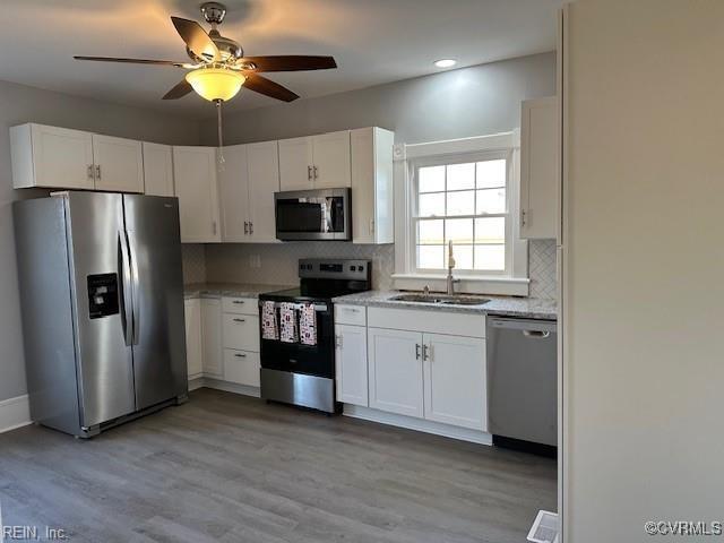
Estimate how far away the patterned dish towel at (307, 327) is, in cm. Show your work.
Edges: (308, 303), (308, 345)
Physical span ≈ 31.5 cm
Span in the image = 345 − 303 = 42 px
Focal length ≈ 510 px
Distance from the camera = focal length × physical span / span in the image = 510 × 31.5 / 42 = 382.5 cm
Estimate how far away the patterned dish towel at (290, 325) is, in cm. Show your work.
Edges: (288, 302), (289, 342)
Physical span ≈ 31.5 cm
Span in the image = √((289 − 288)² + (342 − 302)²) = 40 px
Distance from the camera = focal length × physical span / span in the image = 510 × 31.5 / 40 = 401.6 cm
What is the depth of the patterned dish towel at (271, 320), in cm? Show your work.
Edges: (268, 300), (270, 340)
Physical span ≈ 31.4 cm
Span in the image = √((270 − 268)² + (340 − 300)²) = 40 px
Distance from the camera = focal length × physical span / span in the image = 510 × 31.4 / 40 = 400.4 cm
